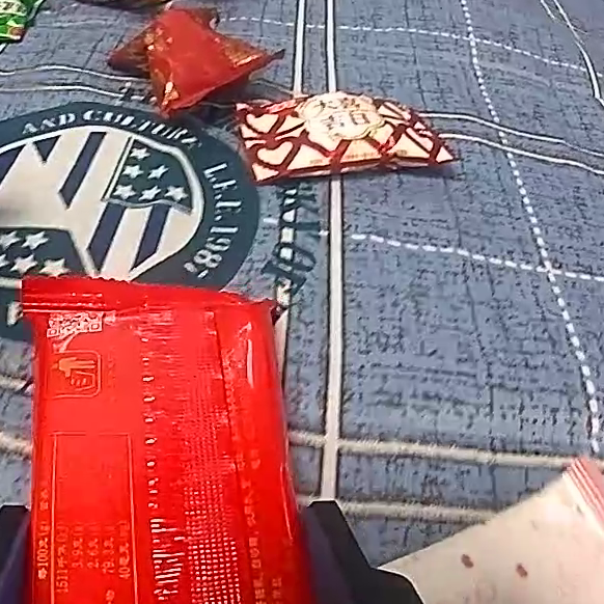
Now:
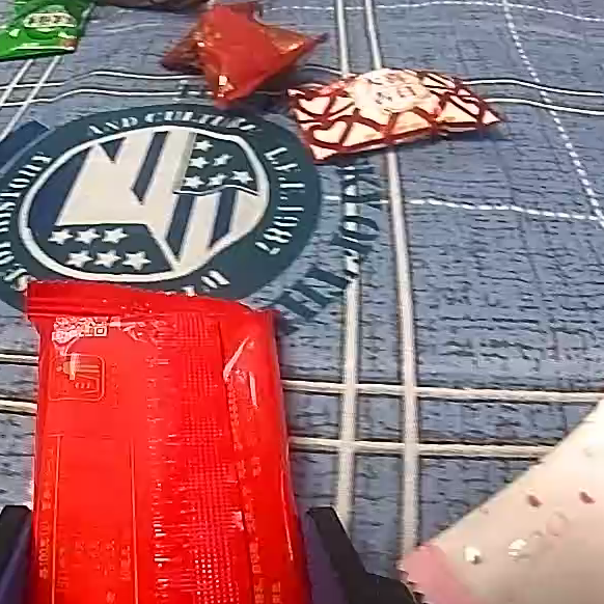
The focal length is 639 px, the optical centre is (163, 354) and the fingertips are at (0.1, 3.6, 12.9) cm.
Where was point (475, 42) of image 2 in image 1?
[437, 74]
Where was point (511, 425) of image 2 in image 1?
[437, 485]
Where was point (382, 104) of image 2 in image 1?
[333, 129]
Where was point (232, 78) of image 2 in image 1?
[179, 86]
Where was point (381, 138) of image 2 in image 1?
[327, 164]
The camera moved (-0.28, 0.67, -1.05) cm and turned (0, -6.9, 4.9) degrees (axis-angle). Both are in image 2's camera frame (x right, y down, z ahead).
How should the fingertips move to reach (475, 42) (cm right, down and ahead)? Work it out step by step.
In image 1: (437, 74)
Lens distortion: too large to triangulate
Depth ≈ 24.7 cm
Right of the camera ≈ 14.6 cm
Down from the camera ≈ -14.6 cm
From the fingertips = (right, down, depth) − fingertips = (14.6, -14.6, 24.7) − (0.1, 3.6, 12.9) = (14.5, -18.2, 11.8) cm
Between the fingers? no
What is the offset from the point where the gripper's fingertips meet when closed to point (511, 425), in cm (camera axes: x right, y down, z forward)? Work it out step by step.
In image 1: (437, 485)
Lens distortion: noticeable, but triangulation still works here
Without the rotation = (437, 485) rotated by (0, 6.9, -4.9) degrees = (545, 464)
Parallax in y = 464 − 425 = 39 px
Pixels from centre = 464 − 354 = 110 px
Depth = (focal length × move down − pixels from centre × move ahead) / parallax = (639 × 0.67 − 110 × (-1.05)) / 39 = (428.13 − (-115.5)) / 39 = 543.63 / 39 = 13.9 cm
Right of the camera ≈ 8.5 cm
Down from the camera ≈ 1.7 cm
From the fingertips = (right, down, depth) − fingertips = (8.5, 1.7, 13.9) − (0.1, 3.6, 12.9) = (8.4, -1.9, 1.0) cm
Between the fingers? no
